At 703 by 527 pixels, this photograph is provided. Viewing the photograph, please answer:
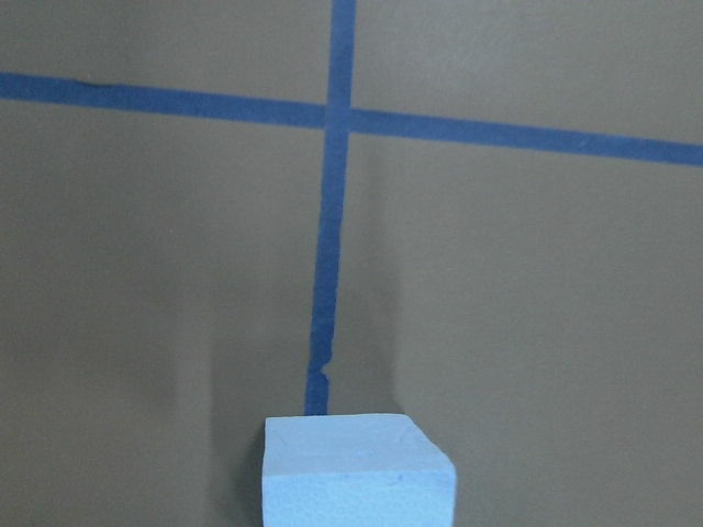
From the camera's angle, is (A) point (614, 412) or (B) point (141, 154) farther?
(A) point (614, 412)

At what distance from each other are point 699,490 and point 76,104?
0.320 meters

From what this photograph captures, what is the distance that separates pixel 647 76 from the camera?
22.7 centimetres

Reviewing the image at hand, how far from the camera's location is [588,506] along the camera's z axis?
0.230 m

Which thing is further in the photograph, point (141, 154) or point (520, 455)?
point (520, 455)

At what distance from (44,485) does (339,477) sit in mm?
129

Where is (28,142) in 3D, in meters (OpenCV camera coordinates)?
(-0.124, -0.047, 0.195)

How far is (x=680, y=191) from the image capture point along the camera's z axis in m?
0.231

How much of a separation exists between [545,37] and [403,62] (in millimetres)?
64

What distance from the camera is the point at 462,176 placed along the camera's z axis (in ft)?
0.714

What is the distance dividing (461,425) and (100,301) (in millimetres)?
158

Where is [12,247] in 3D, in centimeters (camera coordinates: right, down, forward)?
(-13.0, -0.7, 19.5)

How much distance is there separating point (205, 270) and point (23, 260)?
0.225ft

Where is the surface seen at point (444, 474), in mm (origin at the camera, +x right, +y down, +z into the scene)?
(28, 64, 155)

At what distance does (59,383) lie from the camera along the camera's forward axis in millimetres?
199

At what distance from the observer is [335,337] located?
0.213 m

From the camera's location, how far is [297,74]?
0.680 ft

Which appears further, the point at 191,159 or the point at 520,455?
the point at 520,455

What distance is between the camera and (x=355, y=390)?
0.704 feet

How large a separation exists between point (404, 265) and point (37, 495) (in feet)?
0.566

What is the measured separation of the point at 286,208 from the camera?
0.208 meters
